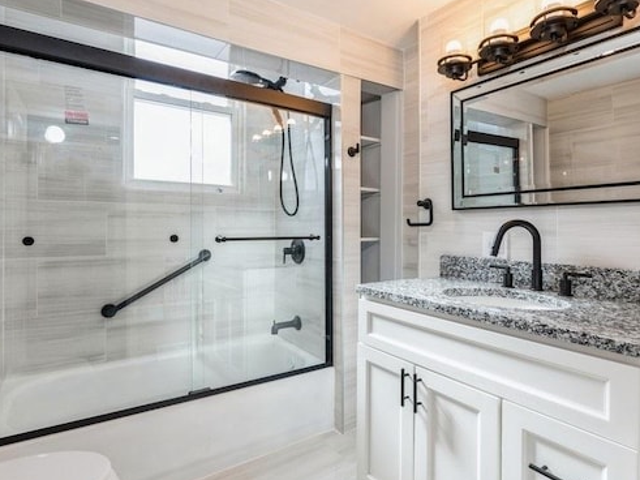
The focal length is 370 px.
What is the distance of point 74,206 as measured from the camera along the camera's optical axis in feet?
7.28

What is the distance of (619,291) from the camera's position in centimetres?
126

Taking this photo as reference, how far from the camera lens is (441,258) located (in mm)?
1930

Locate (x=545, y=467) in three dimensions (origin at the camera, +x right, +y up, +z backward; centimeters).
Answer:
(59, -59, -96)

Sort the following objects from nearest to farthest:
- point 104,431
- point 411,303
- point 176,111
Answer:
1. point 411,303
2. point 104,431
3. point 176,111

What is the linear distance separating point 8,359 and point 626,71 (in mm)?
2893

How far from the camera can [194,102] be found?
2.24m

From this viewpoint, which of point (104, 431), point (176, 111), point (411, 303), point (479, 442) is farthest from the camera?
point (176, 111)

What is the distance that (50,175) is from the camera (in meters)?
2.13

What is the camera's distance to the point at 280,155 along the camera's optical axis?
8.79 feet

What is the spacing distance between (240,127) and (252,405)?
172cm

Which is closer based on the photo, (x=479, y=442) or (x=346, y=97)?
(x=479, y=442)

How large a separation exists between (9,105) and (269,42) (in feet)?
4.37

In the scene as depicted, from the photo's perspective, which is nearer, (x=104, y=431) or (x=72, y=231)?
(x=104, y=431)

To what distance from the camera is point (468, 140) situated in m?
1.79

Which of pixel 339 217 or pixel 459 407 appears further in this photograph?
pixel 339 217

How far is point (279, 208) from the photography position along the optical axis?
107 inches

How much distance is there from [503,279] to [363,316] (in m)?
0.65

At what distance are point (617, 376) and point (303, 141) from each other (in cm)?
211

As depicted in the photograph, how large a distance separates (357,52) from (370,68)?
0.39 feet

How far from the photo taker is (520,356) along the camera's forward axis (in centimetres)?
101

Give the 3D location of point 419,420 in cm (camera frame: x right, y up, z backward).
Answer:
(35, -63, -130)

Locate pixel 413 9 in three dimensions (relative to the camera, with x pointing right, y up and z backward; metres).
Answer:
(0.49, 1.20, -1.91)
